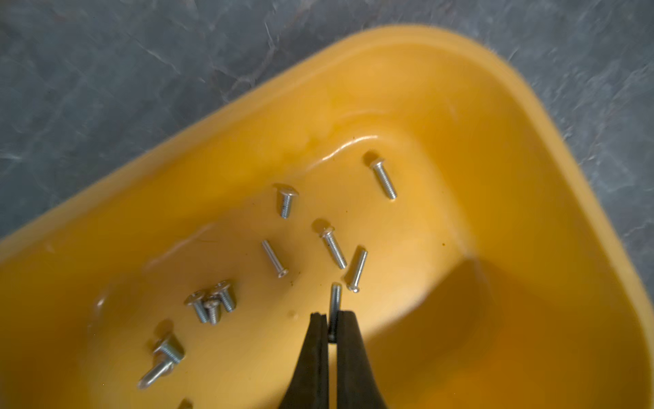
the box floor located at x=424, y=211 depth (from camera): 0.14 meters.
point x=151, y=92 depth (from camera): 0.14 meters.
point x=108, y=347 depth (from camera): 0.13 meters.
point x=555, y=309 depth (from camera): 0.11 meters.
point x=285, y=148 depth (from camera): 0.11 meters.
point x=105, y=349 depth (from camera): 0.13 meters.
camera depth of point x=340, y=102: 0.10 meters.
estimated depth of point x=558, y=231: 0.09 meters.
